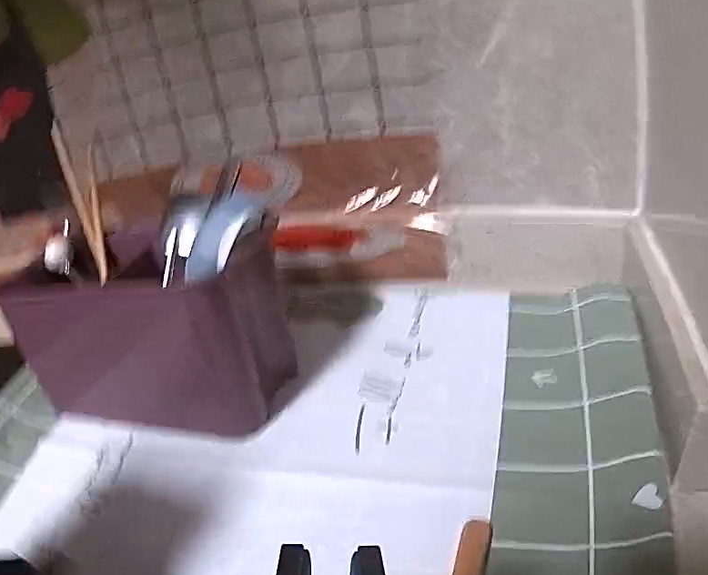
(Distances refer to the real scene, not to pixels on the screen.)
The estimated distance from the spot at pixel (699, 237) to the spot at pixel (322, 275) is 28.8 cm.
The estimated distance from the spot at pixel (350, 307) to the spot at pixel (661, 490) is 26.1 cm.
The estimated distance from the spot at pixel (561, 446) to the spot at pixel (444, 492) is 6.8 cm.
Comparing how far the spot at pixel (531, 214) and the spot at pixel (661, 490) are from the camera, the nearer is the spot at pixel (661, 490).
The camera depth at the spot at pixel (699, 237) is 25.3 cm.
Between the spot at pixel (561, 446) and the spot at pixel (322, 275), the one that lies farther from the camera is the spot at pixel (322, 275).
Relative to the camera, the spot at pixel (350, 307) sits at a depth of 42.2 cm.
